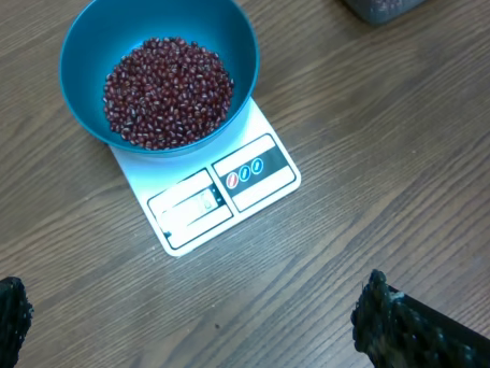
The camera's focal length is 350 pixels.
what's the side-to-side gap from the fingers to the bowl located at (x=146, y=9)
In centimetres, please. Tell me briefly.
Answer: Something like 5.1 cm to the left.
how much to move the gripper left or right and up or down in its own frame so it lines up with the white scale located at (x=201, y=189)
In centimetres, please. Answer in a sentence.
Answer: It's 0.2 cm to the right and 9.1 cm down.
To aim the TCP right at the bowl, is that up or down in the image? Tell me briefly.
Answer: Should be up.
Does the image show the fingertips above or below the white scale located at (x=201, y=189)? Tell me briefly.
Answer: In the image, the fingertips are below the white scale located at (x=201, y=189).
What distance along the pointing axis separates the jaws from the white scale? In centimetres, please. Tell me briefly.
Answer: 23.1 cm ahead.
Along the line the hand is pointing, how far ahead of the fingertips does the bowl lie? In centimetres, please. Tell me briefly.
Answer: Around 29.9 cm to go.
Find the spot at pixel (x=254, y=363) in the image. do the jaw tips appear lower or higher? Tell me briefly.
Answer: In the image, the jaw tips appear higher than the spot at pixel (x=254, y=363).
